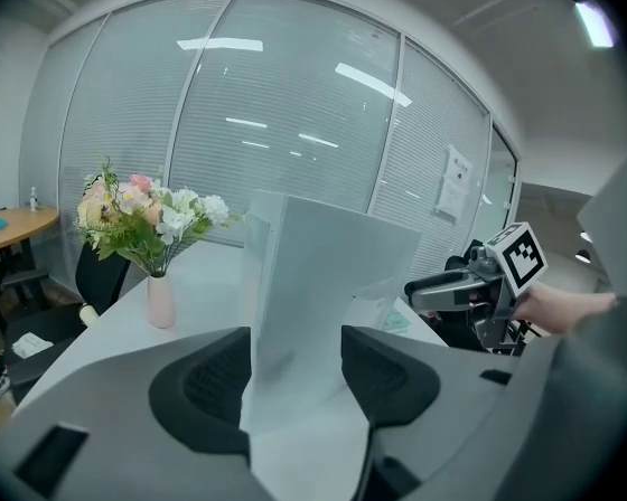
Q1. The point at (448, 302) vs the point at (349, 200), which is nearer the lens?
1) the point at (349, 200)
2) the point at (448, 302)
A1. 2

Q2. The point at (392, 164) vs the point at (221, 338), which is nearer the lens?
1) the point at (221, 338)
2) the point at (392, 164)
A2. 1

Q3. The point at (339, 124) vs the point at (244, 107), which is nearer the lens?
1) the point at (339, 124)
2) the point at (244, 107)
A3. 2

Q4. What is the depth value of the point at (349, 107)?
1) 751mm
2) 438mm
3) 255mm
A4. 1

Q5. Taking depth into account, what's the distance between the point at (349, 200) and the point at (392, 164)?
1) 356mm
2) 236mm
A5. 1

